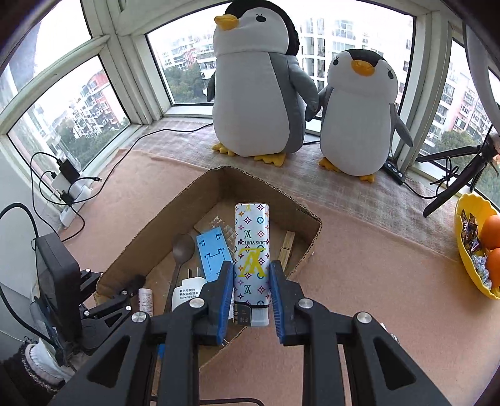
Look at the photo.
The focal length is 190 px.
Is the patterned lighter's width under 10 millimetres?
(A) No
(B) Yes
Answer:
A
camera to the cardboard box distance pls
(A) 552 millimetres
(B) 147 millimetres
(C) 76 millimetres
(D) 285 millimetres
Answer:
D
